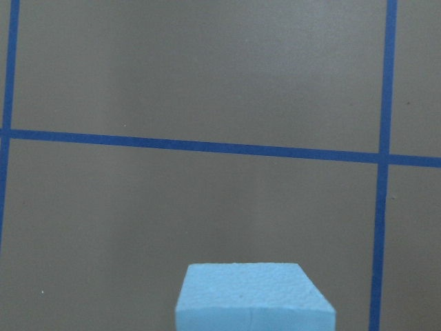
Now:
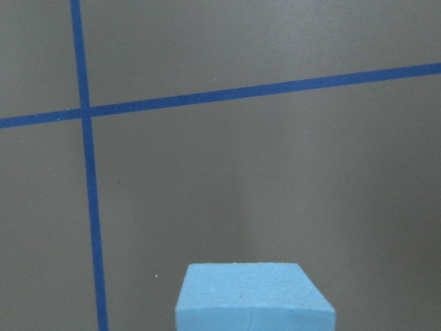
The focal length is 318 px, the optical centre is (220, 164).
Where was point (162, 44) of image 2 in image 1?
[84, 83]
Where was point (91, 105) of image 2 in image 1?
[12, 127]
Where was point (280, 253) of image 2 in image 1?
[154, 292]
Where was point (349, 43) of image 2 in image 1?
[250, 116]
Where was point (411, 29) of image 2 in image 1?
[307, 114]
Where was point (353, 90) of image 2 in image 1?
[244, 160]
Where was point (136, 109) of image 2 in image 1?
[51, 138]
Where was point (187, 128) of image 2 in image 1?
[93, 165]
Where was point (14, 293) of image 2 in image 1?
out of view
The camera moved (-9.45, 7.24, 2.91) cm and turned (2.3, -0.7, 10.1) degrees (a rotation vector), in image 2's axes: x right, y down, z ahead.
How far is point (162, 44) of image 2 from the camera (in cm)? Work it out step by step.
In image 1: (84, 83)
Lens distortion: small
Without the rotation = (84, 83) rotated by (-2.3, 0.7, -10.1) degrees = (79, 121)
Disparity in x = 79 - 162 = -83 px
Pixels from centre = 79 - 220 = -141 px
Depth = (focal length * move right - pixels from centre * move ahead) / disparity = (318 * (-9.45) - (-141) * 2.91) / (-83) = (-3005.1 - (-410.31)) / (-83) = -2594.79 / (-83) = 31.3 cm
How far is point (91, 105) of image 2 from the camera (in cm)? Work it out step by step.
In image 1: (12, 127)
Lens distortion: small
Without the rotation = (12, 127) rotated by (-2.3, 0.7, -10.1) degrees = (16, 176)
Disparity in x = 16 - 91 = -75 px
Pixels from centre = 16 - 220 = -204 px
Depth = (focal length * move right - pixels from centre * move ahead) / disparity = (318 * (-9.45) - (-204) * 2.91) / (-75) = (-3005.1 - (-593.64)) / (-75) = -2411.46 / (-75) = 32.2 cm
